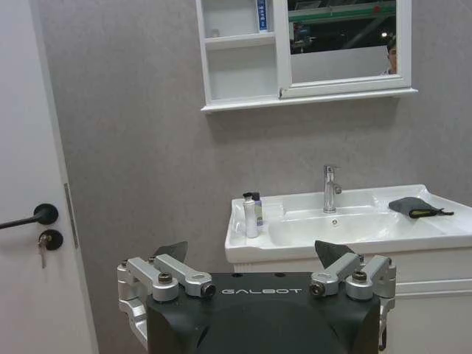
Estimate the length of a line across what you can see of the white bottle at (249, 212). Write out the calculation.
True span ~ 14.6 cm
Edge pixels: (248, 192), (252, 237)
Apparent span = sqrt((252 - 248)**2 + (237 - 192)**2) = 45 px
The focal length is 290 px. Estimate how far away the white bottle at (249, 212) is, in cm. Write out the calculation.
Depth = focal length * true span / apparent span = 290 * 14.6 / 45 = 94.1 cm
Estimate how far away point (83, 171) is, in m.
1.23
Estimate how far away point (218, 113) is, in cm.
116.9
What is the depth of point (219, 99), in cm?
115.0
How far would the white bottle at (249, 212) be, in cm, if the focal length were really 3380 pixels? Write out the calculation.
Depth = focal length * true span / apparent span = 3380 * 14.6 / 45 = 1096.6 cm
